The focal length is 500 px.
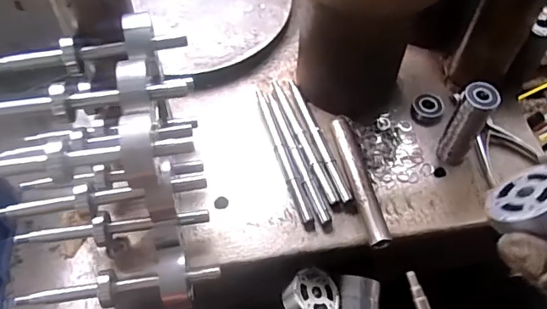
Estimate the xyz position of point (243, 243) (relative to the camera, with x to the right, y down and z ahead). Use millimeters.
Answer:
(-27, 82, 467)

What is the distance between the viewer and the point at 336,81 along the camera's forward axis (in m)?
0.540

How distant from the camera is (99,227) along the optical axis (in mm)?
433

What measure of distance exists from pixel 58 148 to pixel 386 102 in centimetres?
35.5

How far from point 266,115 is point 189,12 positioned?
0.576ft

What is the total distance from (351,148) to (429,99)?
0.120 m

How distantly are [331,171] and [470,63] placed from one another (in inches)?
8.12

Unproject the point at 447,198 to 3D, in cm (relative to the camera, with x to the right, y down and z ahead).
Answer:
(17.3, 4.3, 49.7)

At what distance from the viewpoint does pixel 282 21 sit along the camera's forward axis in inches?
23.81

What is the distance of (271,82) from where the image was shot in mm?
575

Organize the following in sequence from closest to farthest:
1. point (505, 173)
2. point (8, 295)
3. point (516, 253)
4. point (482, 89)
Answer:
point (516, 253)
point (482, 89)
point (505, 173)
point (8, 295)

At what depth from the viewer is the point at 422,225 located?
0.476 metres

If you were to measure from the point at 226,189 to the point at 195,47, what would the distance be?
17.8 centimetres

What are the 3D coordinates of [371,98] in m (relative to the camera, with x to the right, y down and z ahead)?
(0.111, -0.063, 0.563)

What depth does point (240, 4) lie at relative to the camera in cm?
61.8

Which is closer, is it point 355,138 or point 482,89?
point 482,89

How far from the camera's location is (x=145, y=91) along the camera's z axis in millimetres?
371

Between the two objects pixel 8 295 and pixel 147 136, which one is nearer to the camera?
pixel 147 136

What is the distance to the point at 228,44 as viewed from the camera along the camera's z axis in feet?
1.901

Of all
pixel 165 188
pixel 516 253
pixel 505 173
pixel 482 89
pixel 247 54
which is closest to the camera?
pixel 516 253

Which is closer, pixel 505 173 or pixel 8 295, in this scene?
pixel 505 173

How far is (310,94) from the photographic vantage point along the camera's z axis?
21.97 inches

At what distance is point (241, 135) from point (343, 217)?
0.140 meters
